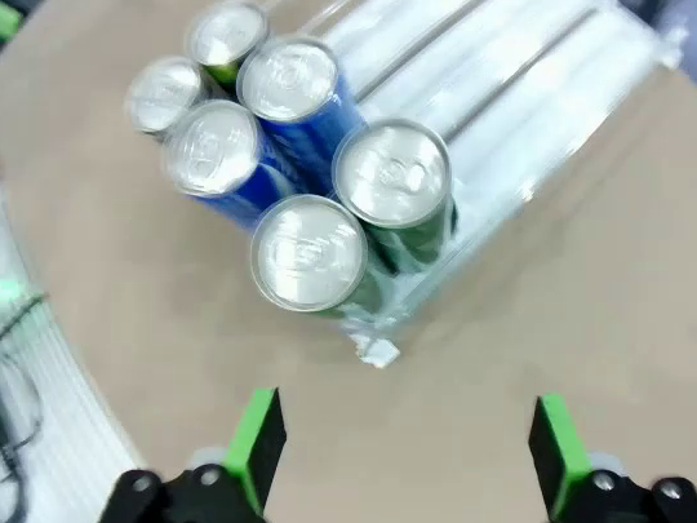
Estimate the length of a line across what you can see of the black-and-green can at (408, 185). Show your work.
Physical size ≈ 4.8 cm
Opposite edges: (364, 222), (447, 153)
Apparent size = √((447 − 364)² + (222 − 153)²) = 108 px
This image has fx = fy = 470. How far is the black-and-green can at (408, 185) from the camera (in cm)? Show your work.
Depth = focal length × physical size ÷ apparent size = 470 × 4.8 ÷ 108 = 20.9 cm
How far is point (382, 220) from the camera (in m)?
0.204
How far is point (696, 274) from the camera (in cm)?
31.7
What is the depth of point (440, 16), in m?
0.365
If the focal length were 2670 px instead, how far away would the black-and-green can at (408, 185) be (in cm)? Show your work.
Depth = focal length × physical size ÷ apparent size = 2670 × 4.8 ÷ 108 = 118.7 cm
